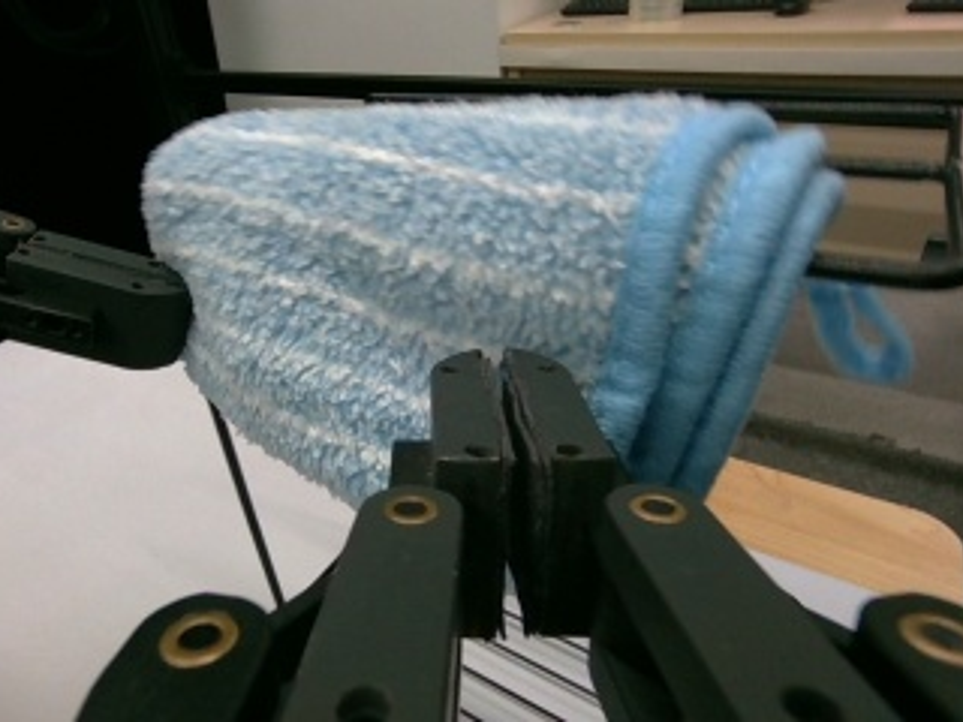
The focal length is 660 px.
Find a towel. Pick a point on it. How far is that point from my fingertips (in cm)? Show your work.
Where the fingertips would meet: at (486, 398), depth: about 11.2 cm
Towel: at (431, 257), depth: about 13.4 cm
Forward = object depth - fingertip depth = 13.4 - 11.2 = 2.2 cm
Right of the fingertips: about -0.9 cm
Down from the fingertips: about -2.8 cm
Total distance = sqrt(forward^2 + right^2 + down^2) = sqrt(2.2^2 + (-0.9)^2 + (-2.8)^2) = 3.7 cm
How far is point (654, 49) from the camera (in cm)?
118.1
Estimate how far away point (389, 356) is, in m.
0.144
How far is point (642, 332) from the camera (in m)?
0.120
